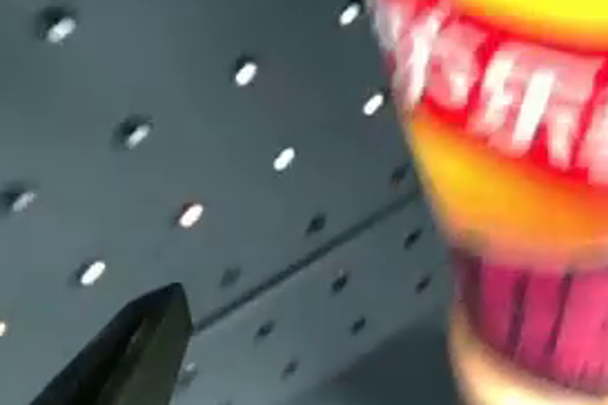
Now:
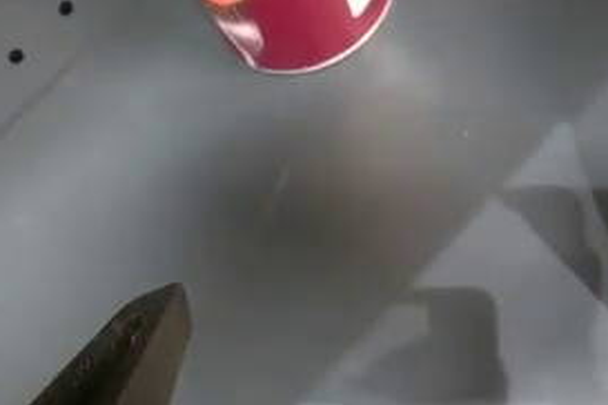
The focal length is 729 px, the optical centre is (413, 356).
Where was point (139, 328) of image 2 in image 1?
on the gripper
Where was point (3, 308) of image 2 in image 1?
out of view
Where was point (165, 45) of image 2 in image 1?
out of view
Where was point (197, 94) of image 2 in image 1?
out of view
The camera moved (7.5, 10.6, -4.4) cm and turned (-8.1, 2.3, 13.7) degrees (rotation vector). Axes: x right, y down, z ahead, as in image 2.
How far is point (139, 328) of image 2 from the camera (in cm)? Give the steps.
Same point in image 1: it moves with the camera, so can't triangulate
Estimated depth ≈ 10.7 cm
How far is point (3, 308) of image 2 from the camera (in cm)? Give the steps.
Same point in image 1: out of view, so can't triangulate
Estimated depth ≈ 22.5 cm
